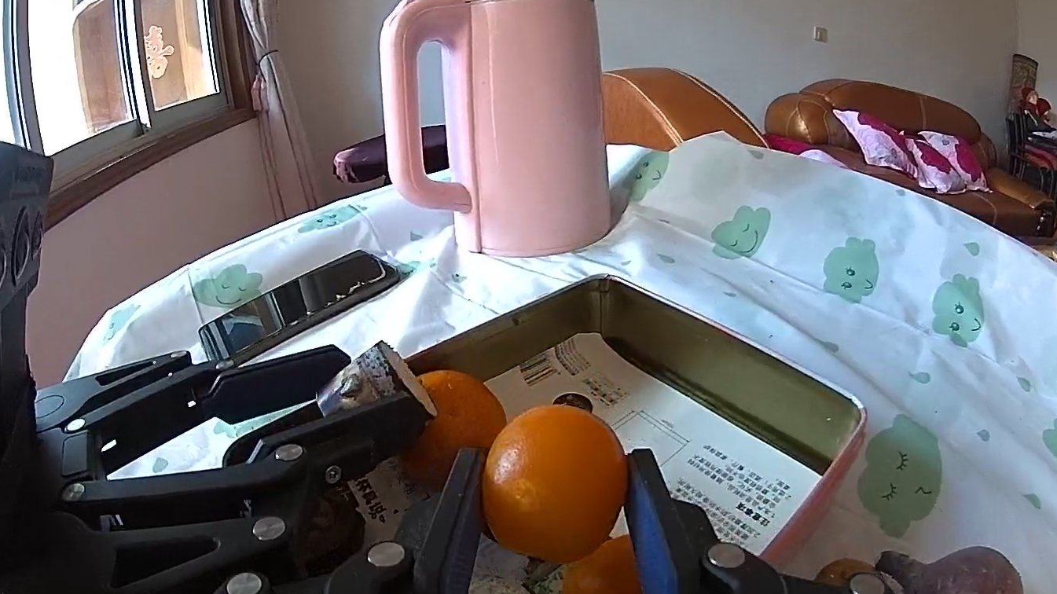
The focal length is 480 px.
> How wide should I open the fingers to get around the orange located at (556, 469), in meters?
0.034 meters
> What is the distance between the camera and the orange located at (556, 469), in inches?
4.1 inches
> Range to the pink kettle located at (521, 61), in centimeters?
30.0 centimeters
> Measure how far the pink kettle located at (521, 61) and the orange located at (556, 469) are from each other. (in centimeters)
29.9 centimeters
